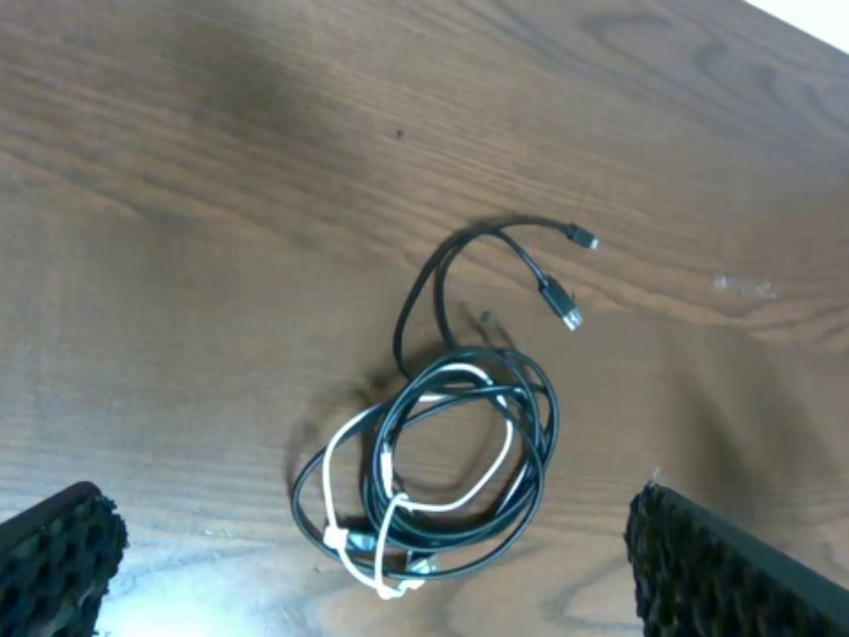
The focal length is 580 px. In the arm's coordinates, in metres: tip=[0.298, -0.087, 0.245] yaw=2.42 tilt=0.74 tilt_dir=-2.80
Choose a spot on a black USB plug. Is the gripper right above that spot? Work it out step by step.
Black USB plug: at (556, 298)
Going straight down, the gripper lands at: (190, 450)
Gap right in the picture ≈ 0.255 m
Gap up in the picture ≈ 0.108 m
Picture right, in the arm's axes = (cos(yaw), sin(yaw)) = (cos(2.42), sin(2.42)) = (-0.751, 0.661)
Picture up, in the arm's axes = (-sin(yaw), cos(yaw)) = (-0.661, -0.751)
Move = gap right × picture right + gap up × picture up = 0.255 × (-0.751, 0.661) + 0.108 × (-0.661, -0.751) = (-0.263, 0.087) m
Target = tip + move = (0.298, -0.087) + (-0.263, 0.087) = (0.035, 0.000) m
Length of the move = √((-0.263)² + 0.087²) = 0.277 m
Lined up (within 0.02 m)? 0.277 ≥ 0.02, so no
